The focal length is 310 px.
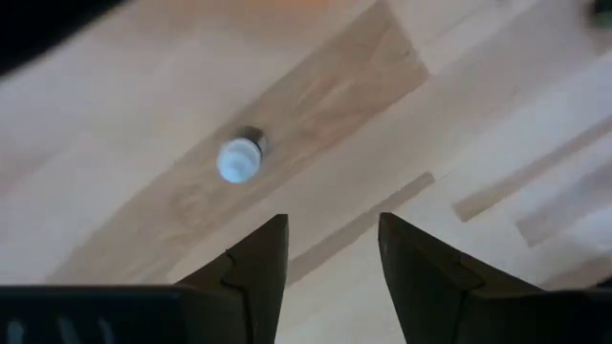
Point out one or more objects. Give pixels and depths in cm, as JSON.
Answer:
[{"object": "lone bottle", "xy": [239, 160], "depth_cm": 13.7}]

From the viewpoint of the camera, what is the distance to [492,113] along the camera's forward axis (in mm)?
171

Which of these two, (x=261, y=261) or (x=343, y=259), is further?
(x=343, y=259)

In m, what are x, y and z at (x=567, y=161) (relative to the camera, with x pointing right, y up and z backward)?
(0.154, 0.008, -0.182)

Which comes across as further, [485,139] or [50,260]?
[50,260]

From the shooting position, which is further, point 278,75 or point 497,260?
point 497,260

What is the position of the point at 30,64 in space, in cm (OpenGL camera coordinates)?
(-14.3, 5.7, -15.7)

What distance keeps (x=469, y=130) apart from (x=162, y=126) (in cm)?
17.2

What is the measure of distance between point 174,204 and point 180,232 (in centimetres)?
2.0

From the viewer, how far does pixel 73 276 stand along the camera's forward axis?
0.205m

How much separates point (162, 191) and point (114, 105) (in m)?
0.054

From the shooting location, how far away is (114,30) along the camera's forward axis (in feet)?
0.500

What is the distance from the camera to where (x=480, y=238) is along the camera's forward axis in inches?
7.86

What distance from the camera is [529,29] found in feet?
0.511

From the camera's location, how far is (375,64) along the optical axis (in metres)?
0.161

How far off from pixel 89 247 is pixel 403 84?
21.7 cm

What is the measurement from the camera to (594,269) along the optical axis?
0.688ft

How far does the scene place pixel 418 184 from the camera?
0.608 feet
